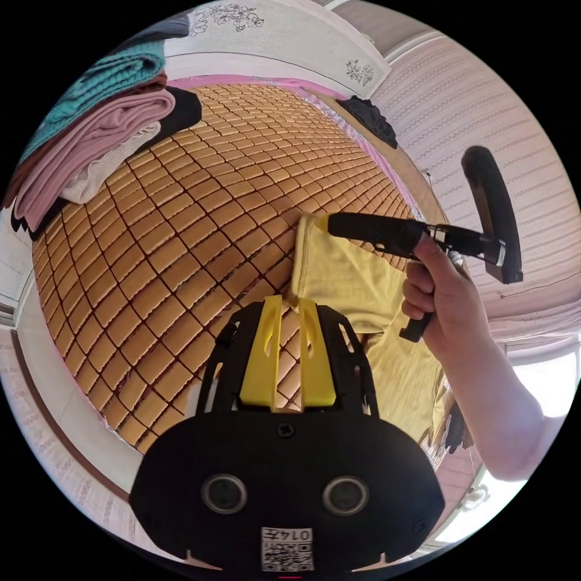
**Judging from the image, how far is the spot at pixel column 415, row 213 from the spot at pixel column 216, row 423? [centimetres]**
76.8 cm

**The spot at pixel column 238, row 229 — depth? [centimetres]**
Maybe 18.1 cm.

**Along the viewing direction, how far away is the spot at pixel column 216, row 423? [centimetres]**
Its depth is about 4.5 cm.

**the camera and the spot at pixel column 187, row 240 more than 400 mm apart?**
no

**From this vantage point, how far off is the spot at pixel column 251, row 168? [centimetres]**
Close to 20.5 cm.

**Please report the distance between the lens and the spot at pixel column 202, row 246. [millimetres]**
The spot at pixel column 202, row 246 sits about 160 mm away.

